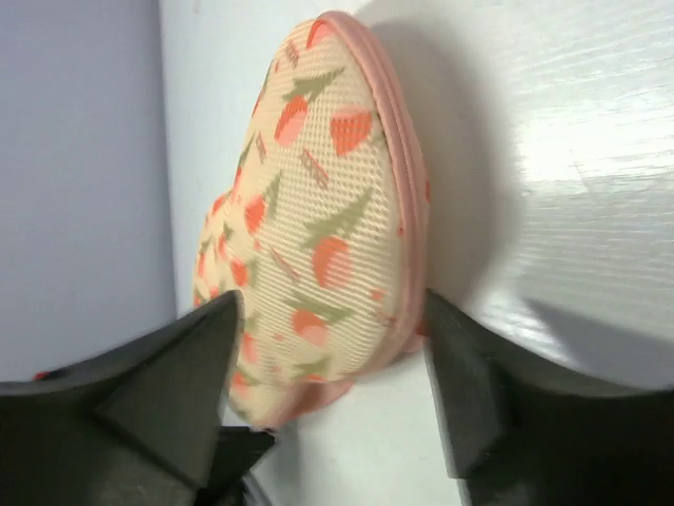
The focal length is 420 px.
Prompt: From the viewpoint of this shot, is pixel (316, 66) under 20 cm away?
(A) Yes (B) No
Response: A

Prompt: What distance is pixel (507, 448) from the camera at?
(A) 12 cm (B) 19 cm (C) 8 cm
Response: C

Prompt: What's the distance between pixel (193, 238) and pixel (58, 93)?
(A) 34 cm (B) 96 cm (C) 161 cm (D) 57 cm
Response: A

